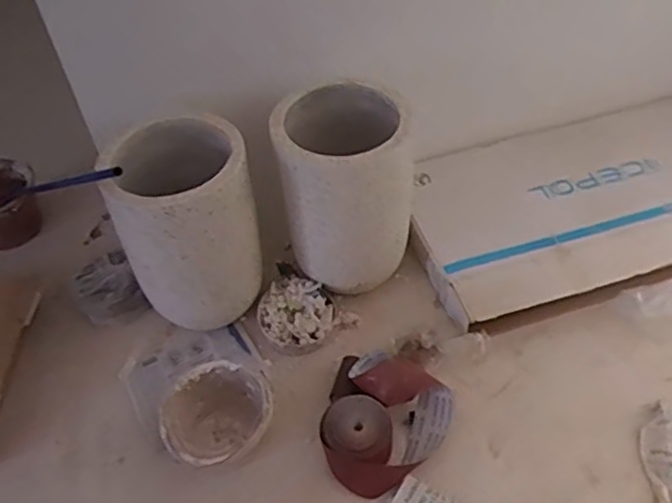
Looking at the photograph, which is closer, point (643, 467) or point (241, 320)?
point (643, 467)

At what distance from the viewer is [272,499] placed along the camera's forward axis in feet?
5.055

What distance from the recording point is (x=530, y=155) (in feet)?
6.408

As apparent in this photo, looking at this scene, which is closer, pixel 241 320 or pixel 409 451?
pixel 409 451

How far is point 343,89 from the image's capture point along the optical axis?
1.599 metres

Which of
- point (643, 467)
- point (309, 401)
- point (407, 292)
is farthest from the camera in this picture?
point (407, 292)

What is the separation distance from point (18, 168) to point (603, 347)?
5.389 feet

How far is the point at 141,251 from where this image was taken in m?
1.524

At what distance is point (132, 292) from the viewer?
1807 millimetres

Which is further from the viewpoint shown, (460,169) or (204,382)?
(460,169)

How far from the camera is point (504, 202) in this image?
6.463 ft

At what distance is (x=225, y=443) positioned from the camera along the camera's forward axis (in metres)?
1.586

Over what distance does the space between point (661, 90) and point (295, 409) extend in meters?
1.481

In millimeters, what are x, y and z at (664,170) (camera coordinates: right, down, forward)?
(944, -233, 1941)

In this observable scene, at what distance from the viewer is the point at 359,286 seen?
179.3cm

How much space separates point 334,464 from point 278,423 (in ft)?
0.623

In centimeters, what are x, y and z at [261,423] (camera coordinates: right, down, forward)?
(-16.6, 38.2, 150.1)

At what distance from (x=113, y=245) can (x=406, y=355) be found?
93.9cm

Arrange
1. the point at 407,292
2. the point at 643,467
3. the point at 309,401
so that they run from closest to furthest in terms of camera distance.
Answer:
the point at 643,467, the point at 309,401, the point at 407,292

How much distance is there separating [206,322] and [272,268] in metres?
0.278

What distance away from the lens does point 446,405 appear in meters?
1.566

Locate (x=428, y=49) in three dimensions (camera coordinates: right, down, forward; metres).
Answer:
(0.192, -0.422, 1.403)

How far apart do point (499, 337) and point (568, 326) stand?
7.47 inches
